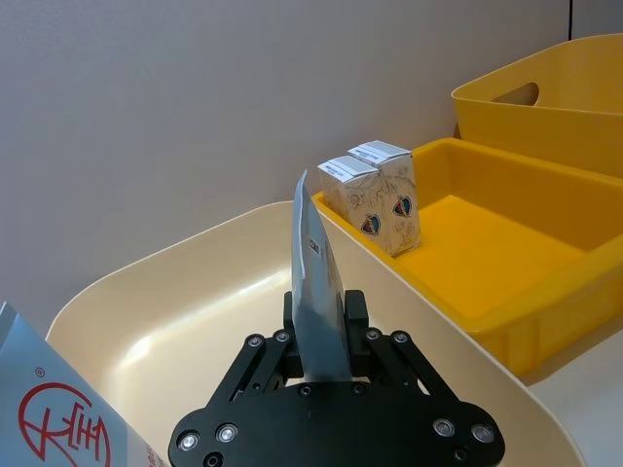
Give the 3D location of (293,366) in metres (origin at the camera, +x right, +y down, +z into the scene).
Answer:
(-0.007, 0.053, 0.154)

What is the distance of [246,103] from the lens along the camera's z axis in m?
0.35

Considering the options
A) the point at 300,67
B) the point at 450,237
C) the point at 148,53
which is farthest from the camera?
the point at 450,237

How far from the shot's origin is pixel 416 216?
0.37m

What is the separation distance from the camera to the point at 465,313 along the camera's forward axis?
300 mm

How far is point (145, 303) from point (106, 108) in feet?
0.60

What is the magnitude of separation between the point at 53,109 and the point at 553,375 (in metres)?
0.41

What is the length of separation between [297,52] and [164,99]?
127mm

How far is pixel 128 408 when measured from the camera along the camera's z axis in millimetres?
317

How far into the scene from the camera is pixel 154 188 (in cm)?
35.0

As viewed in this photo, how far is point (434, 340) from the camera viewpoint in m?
0.22

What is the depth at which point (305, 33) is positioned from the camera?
34.5 cm

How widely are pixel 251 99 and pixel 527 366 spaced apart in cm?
30.3

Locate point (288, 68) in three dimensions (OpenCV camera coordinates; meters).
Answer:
(-0.020, -0.154, 0.352)

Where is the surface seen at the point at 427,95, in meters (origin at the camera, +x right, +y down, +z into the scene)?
(0.127, -0.152, 0.415)

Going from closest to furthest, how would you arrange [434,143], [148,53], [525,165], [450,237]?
[148,53] → [525,165] → [450,237] → [434,143]

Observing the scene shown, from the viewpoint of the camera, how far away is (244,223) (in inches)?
15.28

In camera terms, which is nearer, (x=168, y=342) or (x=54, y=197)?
(x=54, y=197)

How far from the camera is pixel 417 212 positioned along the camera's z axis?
14.37 inches

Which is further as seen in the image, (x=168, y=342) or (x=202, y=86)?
(x=168, y=342)

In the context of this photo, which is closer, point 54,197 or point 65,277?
point 54,197

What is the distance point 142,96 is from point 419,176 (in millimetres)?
287

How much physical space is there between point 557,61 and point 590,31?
0.06 metres
